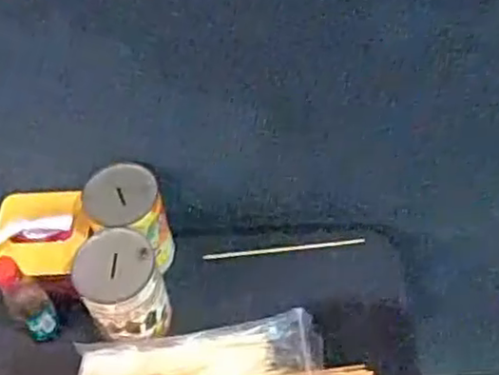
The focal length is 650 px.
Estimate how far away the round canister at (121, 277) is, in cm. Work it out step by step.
Edge pixels: (121, 227), (121, 339)
True size ~ 12.1 cm
Apparent size = 339 - 227 = 112 px
Depth = focal length * true size / apparent size = 650 * 12.1 / 112 = 70.2 cm
